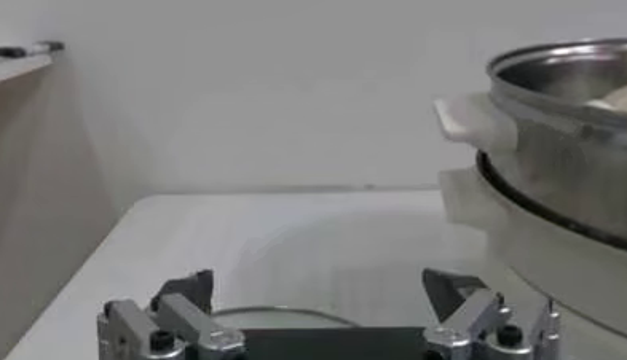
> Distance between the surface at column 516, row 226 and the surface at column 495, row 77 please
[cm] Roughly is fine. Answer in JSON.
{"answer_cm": 10}
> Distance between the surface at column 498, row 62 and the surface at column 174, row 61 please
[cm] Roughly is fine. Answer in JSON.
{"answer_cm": 42}
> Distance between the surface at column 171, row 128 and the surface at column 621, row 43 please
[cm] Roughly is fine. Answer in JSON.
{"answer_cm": 52}
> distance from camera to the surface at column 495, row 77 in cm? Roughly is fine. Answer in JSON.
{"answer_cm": 35}
